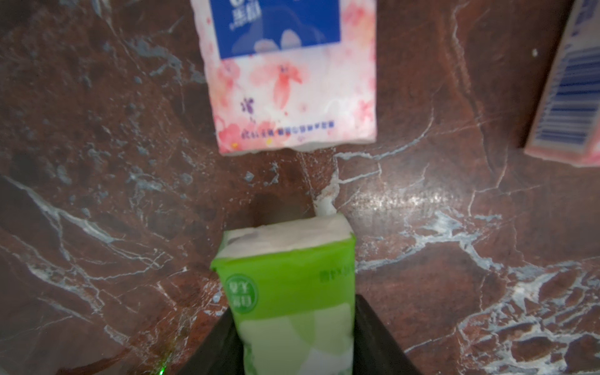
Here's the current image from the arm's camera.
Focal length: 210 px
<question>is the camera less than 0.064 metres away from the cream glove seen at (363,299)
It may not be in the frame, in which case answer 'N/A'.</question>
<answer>N/A</answer>
<question>Determine whether the tabletop seen at (97,194) is located at a distance greater than 0.05 metres from the camera. It may not be in the frame, in which case answer 'N/A'.</question>
<answer>Yep.</answer>
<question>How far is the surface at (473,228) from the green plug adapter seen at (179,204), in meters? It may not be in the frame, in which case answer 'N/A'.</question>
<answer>N/A</answer>
<question>Give a pixel on the green packet, and its distance along the optical axis in meters. It may not be in the frame, in which case answer 'N/A'.</question>
<answer>(286,282), 0.068 metres</answer>
<question>Estimate how far from the lens the pink packet seen at (292,97) is. Use meters. It may not be in the frame, in which case answer 'N/A'.</question>
<answer>0.059 metres.</answer>
